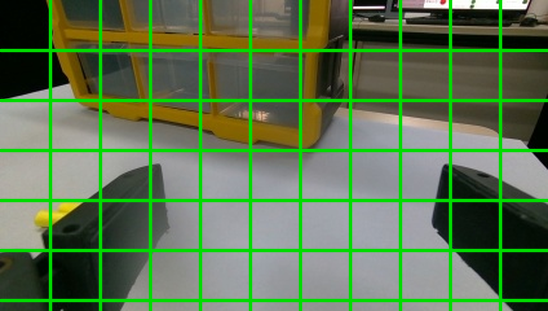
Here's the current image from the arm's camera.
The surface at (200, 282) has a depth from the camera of 17.4 cm.
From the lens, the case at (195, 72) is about 34.1 cm away.
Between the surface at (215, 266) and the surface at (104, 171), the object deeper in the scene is the surface at (104, 171).
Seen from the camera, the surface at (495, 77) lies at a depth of 120.3 cm.
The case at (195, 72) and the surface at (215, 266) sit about 24.1 cm from each other.
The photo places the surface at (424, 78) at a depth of 131.1 cm.
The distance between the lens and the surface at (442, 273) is 17.7 cm.
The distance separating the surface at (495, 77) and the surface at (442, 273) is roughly 139.8 cm.
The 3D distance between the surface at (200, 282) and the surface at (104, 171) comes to 17.9 cm.
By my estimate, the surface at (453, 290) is 16.7 cm from the camera.
